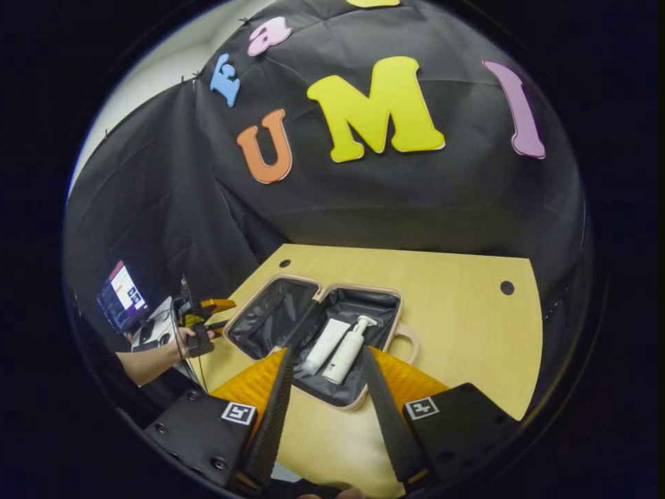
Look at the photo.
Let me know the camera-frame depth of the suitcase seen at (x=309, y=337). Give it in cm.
53.1 cm
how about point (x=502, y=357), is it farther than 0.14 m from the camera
Yes
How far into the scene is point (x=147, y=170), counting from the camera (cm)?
64.9 cm
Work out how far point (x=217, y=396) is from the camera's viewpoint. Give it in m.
0.076 m
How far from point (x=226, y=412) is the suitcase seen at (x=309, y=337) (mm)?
503 mm
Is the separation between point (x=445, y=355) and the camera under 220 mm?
No
